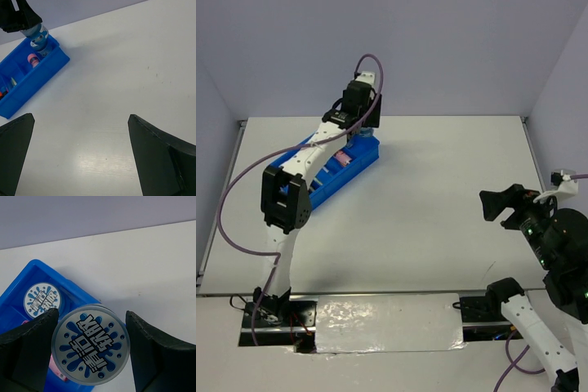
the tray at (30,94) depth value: 66.0 centimetres
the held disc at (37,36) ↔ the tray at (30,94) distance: 21.6 centimetres
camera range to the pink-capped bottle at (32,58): 69.4 centimetres
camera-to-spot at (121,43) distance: 61.0 centimetres
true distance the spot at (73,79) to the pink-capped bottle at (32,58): 20.7 centimetres
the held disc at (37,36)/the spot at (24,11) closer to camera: The spot at (24,11)
